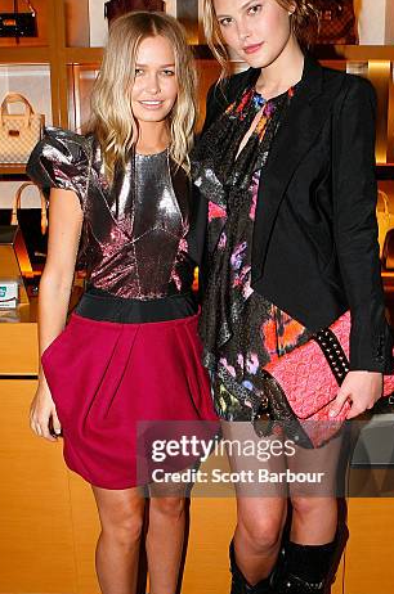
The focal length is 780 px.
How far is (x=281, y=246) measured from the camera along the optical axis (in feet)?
5.48

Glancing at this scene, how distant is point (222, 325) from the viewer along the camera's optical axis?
69.8 inches

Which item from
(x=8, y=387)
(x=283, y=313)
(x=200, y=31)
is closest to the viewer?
(x=283, y=313)

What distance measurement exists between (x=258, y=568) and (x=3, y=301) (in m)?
1.07

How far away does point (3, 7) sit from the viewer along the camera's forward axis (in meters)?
2.98

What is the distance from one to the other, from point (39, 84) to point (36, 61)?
16.5 inches

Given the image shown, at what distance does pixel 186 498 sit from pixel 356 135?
111 cm

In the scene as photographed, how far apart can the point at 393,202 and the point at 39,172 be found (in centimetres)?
174

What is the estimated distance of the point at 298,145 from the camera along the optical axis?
5.42 feet

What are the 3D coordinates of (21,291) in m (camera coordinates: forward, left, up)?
(2.46, 0.55, 0.02)

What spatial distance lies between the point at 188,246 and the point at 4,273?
0.92 meters

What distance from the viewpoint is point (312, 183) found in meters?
1.65

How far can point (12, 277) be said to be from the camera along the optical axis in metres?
2.52

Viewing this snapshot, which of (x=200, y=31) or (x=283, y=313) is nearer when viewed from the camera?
(x=283, y=313)

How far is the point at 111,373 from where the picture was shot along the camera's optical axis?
5.99 ft

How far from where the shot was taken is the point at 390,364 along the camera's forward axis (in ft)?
5.65

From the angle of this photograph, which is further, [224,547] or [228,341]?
[224,547]

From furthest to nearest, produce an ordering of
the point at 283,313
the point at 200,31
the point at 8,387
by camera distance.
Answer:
the point at 200,31 → the point at 8,387 → the point at 283,313

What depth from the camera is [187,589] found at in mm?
2392

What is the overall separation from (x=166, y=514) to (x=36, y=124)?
5.41ft

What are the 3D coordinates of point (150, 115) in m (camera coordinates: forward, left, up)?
(1.75, 0.10, 0.40)

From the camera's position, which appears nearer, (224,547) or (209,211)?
(209,211)

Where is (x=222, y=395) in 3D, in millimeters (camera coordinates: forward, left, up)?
(1841, -59, -232)
